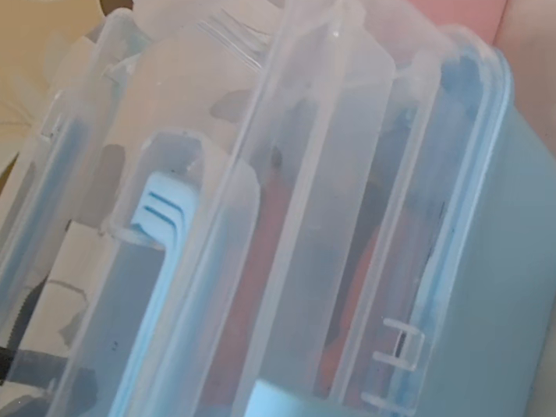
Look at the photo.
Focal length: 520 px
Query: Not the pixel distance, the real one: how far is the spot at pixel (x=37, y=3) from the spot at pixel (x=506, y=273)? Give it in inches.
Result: Roughly 30.2 in.
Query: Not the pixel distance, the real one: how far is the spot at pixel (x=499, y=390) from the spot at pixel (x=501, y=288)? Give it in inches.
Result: Roughly 1.3 in.
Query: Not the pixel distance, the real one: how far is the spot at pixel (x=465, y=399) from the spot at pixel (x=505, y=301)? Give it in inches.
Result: Roughly 1.3 in.
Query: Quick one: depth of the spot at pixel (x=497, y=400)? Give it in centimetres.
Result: Roughly 15.5 cm.
